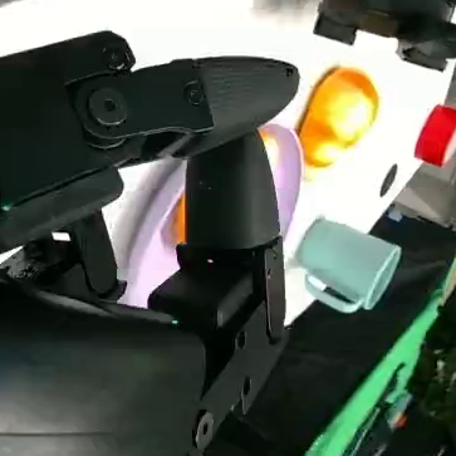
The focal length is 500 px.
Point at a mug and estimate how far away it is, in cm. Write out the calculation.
Pixel: (347, 260)
Endpoints: (298, 250), (387, 286)
Apparent size = sqrt((387 - 298)^2 + (286 - 250)^2) = 96 px
Actual size ≈ 11.3 cm
Distance from the camera = focal length * actual size / apparent size = 500 * 11.3 / 96 = 58.9 cm
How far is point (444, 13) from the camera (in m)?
0.28
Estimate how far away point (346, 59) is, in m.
0.44
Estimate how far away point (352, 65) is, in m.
0.46
